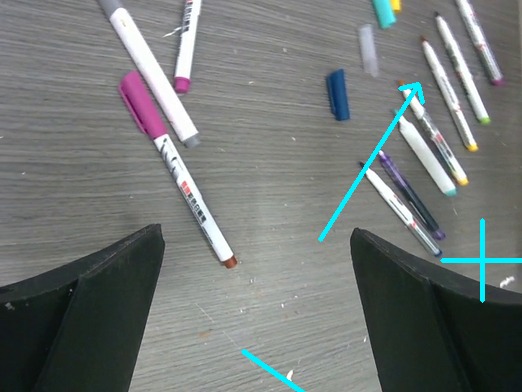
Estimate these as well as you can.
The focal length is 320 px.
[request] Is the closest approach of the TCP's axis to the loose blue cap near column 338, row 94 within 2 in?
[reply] nope
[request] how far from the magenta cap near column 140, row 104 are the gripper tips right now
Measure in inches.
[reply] Looks like 4.5 in.
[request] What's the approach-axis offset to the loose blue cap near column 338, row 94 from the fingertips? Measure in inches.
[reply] About 6.0 in along the axis.
